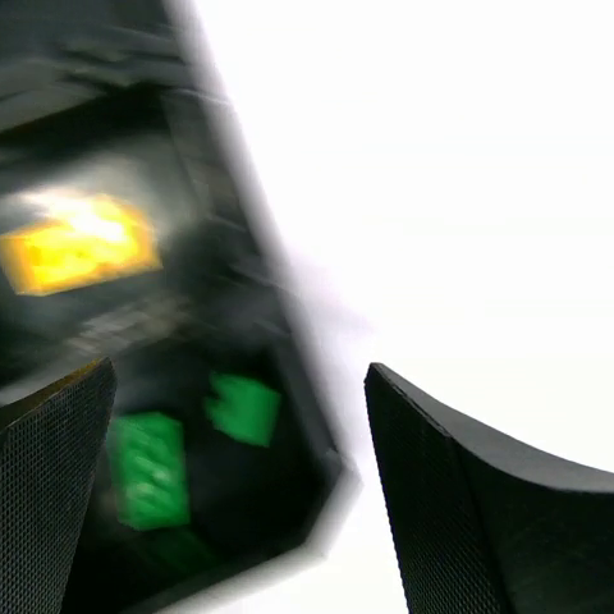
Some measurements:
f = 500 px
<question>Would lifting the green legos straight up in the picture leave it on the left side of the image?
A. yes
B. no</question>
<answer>A</answer>
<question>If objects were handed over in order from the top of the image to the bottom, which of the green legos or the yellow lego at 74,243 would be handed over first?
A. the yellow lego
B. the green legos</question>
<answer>A</answer>
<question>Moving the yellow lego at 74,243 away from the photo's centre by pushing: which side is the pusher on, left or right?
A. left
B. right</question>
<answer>B</answer>
